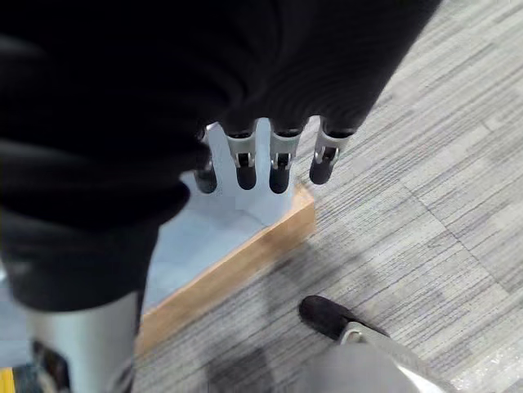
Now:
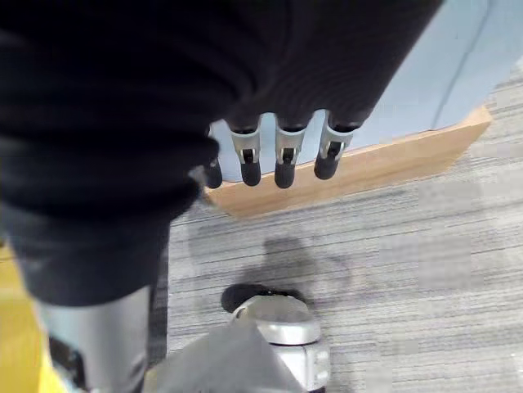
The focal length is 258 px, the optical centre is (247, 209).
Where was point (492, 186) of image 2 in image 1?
[359, 228]
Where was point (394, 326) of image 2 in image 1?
out of view
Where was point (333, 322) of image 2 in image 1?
out of view
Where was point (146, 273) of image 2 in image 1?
on the gripper
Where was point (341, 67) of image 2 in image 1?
on the gripper
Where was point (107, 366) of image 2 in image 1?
on the gripper
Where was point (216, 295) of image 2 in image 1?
out of view
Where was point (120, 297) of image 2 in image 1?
on the gripper
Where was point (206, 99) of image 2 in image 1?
on the gripper
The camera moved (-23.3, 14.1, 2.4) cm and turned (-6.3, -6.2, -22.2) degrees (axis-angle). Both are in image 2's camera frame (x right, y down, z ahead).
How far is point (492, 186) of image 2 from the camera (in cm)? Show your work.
In image 1: (359, 228)
Lens distortion: small
Without the rotation = (359, 228) rotated by (6.3, 6.2, 22.2) degrees = (381, 249)
Disparity in x = 381 - 492 = -111 px
Pixels from centre = 381 - 247 = 134 px
Depth = (focal length * move right - pixels from centre * move ahead) / disparity = (258 * (-23.3) - 134 * 2.4) / (-111) = (-6011.4 - 321.6) / (-111) = -6333 / (-111) = 57.1 cm
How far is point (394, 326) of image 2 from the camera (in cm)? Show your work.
In image 1: out of view, so can't triangulate
Estimated depth: about 52.4 cm
